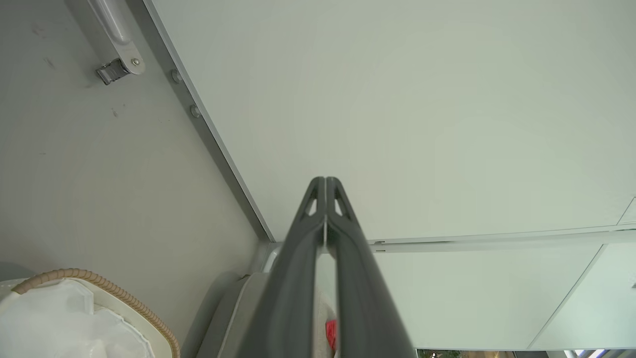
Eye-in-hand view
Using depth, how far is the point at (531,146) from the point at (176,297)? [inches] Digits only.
36.5
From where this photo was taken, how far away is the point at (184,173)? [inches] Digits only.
25.2
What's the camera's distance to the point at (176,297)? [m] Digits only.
0.568
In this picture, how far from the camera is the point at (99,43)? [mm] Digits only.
455
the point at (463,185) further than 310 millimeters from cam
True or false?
True.
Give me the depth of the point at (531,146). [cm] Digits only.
56.1
